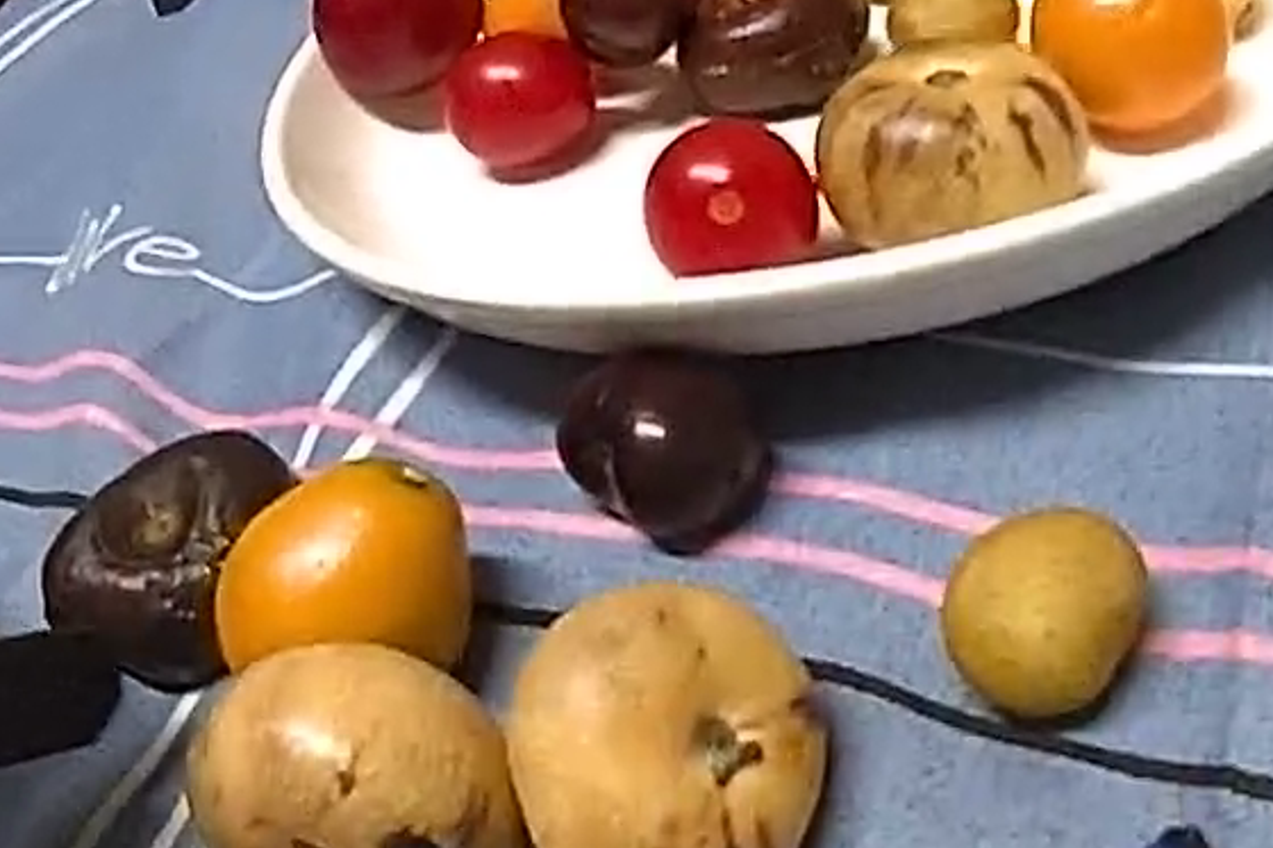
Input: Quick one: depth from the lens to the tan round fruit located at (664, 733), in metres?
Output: 0.160 metres
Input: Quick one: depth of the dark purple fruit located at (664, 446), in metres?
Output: 0.208 metres
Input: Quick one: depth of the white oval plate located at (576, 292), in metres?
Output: 0.207 metres
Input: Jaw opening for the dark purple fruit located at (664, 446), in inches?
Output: 1.3 inches
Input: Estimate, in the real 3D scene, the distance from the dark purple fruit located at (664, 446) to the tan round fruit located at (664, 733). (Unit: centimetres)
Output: 6.0 centimetres
